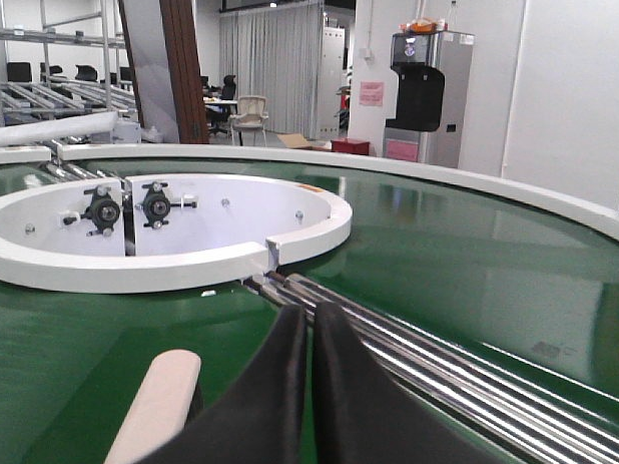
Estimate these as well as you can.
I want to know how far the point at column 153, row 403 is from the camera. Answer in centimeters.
roughly 32.7 cm
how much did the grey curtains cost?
i can't tell what the curtains cost from a photo.
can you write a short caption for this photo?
a green surface with curved white edging and metal rails, with an office chair and curtains in the background.
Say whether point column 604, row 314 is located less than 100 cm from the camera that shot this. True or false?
true
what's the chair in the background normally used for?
sitting on
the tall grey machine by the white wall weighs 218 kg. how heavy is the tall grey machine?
218 kg
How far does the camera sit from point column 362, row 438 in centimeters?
roughly 8.2 cm
